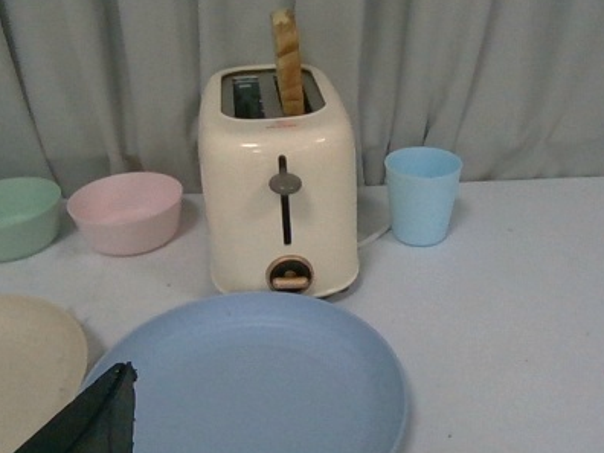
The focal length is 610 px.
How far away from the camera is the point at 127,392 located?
0.303 ft

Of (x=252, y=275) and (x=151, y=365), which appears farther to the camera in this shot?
(x=252, y=275)

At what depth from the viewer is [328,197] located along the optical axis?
0.488 metres

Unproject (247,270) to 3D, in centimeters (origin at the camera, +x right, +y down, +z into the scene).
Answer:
(-4.5, 3.7, 51.4)

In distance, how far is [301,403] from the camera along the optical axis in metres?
0.438

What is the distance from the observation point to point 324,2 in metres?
0.595

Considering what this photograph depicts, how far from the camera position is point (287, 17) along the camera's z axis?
52.4 centimetres

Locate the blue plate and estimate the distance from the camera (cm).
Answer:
[255,414], 43.1 cm

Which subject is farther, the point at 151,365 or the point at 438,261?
the point at 438,261

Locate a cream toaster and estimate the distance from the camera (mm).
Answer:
(281, 185), 456 mm

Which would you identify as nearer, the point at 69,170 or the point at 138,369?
the point at 138,369

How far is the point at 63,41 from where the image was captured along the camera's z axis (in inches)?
24.73

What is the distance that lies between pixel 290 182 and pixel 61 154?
365mm

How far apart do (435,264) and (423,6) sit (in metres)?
0.258

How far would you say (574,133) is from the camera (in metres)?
0.709

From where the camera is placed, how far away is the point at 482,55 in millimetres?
649

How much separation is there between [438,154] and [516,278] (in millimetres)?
151

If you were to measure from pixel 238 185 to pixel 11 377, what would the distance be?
23.0cm

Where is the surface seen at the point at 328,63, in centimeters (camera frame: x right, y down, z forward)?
(2.8, -16.9, 62.9)
